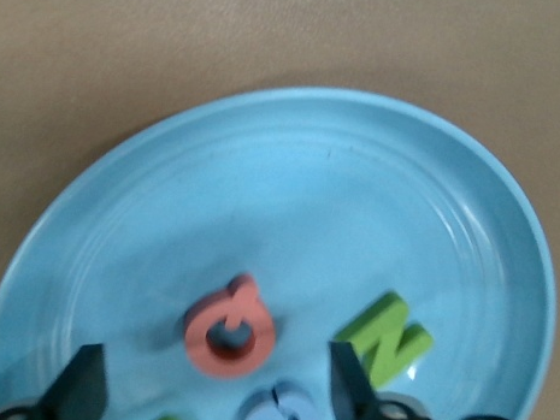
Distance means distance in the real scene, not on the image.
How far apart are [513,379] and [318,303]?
3.30 inches

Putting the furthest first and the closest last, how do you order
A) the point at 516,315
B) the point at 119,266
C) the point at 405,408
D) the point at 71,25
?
the point at 516,315, the point at 119,266, the point at 71,25, the point at 405,408

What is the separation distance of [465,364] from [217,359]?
10.4cm

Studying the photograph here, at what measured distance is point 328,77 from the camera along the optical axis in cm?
15.8

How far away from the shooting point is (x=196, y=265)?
165 millimetres

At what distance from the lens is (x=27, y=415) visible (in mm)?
108

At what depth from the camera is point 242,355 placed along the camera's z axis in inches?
6.78

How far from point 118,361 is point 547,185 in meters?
0.180

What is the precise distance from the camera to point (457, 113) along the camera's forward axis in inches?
6.84

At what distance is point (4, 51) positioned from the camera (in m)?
0.132

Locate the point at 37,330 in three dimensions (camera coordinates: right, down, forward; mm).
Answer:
(-78, 39, 146)

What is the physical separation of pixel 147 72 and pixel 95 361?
92 mm

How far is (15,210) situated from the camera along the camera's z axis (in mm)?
148

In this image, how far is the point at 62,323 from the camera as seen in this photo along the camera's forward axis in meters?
0.153

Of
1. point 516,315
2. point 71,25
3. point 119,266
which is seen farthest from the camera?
point 516,315

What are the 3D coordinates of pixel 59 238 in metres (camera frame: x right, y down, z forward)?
(-0.066, 0.009, 0.135)

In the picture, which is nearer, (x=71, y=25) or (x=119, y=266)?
(x=71, y=25)

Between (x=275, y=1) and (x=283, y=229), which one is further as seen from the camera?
(x=283, y=229)

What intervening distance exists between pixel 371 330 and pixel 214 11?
0.418 feet

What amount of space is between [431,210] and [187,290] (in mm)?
94

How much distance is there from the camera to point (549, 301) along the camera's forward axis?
0.176 m

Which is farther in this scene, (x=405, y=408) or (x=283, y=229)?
(x=283, y=229)

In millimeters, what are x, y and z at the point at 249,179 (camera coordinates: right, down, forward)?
(-10, -10, 158)
